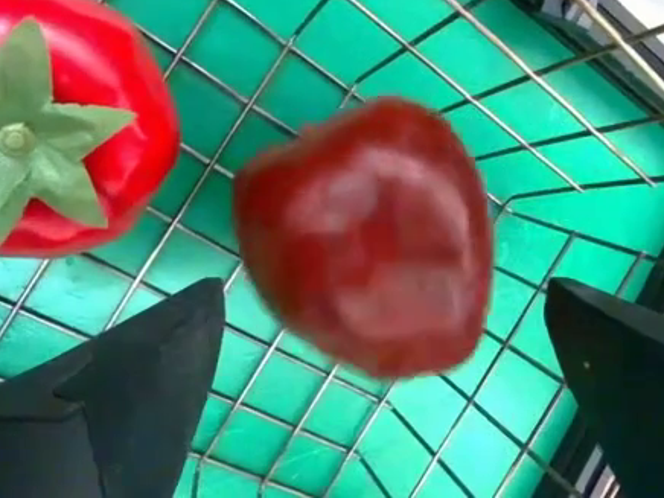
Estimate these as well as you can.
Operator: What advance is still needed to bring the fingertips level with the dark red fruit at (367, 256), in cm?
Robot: Looks like 2.3 cm.
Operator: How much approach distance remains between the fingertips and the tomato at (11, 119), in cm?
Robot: That'd be 0.7 cm.
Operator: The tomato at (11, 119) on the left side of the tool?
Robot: Yes
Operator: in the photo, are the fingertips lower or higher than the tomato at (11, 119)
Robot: In the photo, the fingertips appear lower than the tomato at (11, 119).
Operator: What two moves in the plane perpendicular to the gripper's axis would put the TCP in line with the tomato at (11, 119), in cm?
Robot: Go 8.2 cm left and 4.0 cm up.
